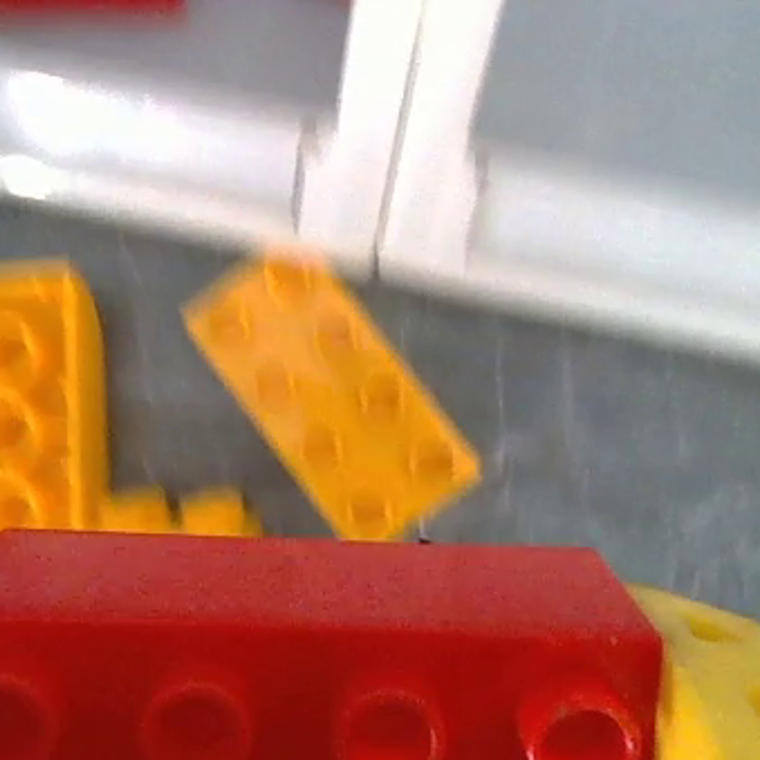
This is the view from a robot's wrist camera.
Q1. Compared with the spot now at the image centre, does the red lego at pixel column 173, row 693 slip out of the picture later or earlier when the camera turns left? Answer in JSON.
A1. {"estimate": "later"}

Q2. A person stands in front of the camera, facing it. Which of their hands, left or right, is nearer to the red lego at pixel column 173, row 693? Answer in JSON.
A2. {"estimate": "right"}

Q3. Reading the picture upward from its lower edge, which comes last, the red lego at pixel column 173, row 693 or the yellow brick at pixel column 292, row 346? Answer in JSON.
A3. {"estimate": "the yellow brick"}

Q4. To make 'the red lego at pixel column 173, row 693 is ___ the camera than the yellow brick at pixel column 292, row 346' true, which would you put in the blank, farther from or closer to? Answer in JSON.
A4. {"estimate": "closer to"}

